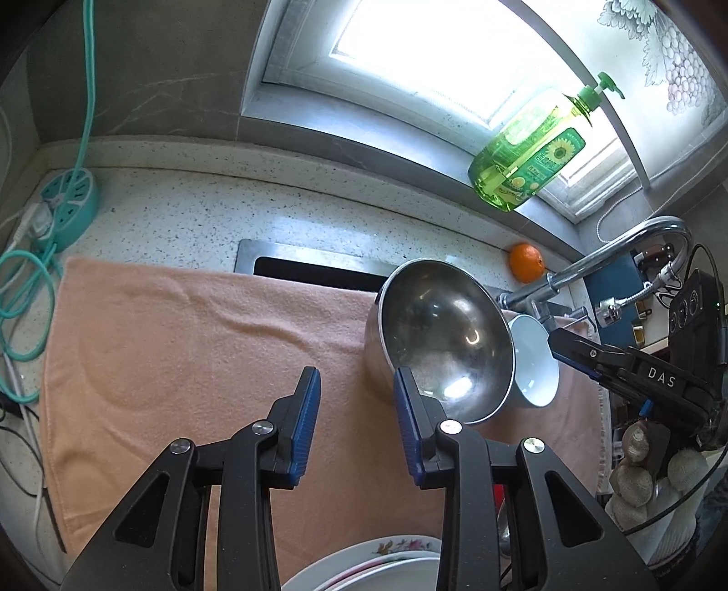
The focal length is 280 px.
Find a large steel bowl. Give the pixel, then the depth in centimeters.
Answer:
[444,341], 24.8 centimeters

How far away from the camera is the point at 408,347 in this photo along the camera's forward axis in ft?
0.769

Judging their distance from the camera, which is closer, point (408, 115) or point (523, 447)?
point (523, 447)

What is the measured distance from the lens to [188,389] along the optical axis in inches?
7.04

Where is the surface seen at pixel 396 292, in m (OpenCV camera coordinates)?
(0.031, -0.008, 0.226)

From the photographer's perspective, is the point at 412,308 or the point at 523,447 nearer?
the point at 523,447

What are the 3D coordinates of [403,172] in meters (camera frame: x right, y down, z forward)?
(0.060, -0.173, 0.344)

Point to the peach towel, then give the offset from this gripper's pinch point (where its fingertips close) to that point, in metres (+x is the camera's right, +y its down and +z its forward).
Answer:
(182, 346), offset (-0.140, 0.000, 0.059)

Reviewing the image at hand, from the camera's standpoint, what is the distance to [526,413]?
12.15 inches

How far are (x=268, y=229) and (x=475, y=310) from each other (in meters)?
0.240

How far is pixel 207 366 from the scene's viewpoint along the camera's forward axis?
0.193 meters

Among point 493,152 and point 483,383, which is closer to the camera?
point 483,383

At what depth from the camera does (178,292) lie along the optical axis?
20.3 cm

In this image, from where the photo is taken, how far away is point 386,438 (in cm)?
22.6

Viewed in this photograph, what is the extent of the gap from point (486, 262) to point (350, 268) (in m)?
0.266

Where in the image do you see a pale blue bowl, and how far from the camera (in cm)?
[537,364], 29.5 cm

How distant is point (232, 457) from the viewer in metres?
0.061

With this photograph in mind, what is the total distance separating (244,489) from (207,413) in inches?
6.28

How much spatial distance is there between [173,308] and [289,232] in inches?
6.44

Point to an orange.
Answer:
[527,262]

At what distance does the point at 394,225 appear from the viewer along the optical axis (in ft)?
1.276
